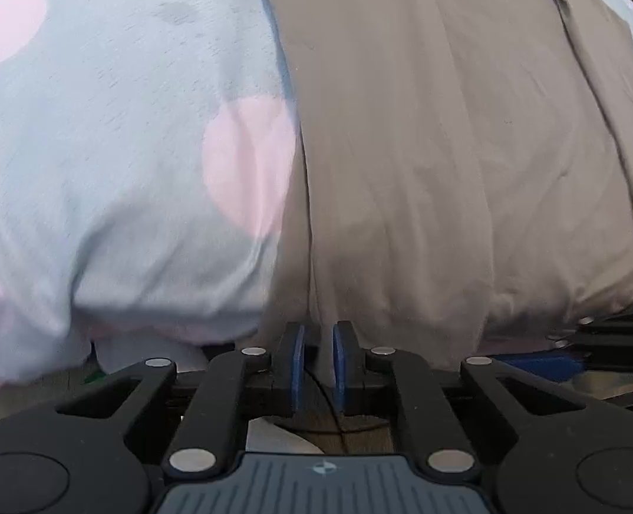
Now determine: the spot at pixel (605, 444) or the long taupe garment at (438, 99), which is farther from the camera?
Farther: the long taupe garment at (438, 99)
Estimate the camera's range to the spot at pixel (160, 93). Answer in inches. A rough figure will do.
Estimated at 7 inches.
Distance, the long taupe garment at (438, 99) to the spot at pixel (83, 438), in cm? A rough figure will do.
About 23 centimeters apart.
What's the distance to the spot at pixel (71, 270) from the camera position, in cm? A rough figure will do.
Close to 16 centimeters.
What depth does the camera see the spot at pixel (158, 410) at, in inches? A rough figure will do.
Looks like 3 inches.
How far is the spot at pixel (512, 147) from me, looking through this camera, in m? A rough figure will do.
I'd say 0.24 meters.
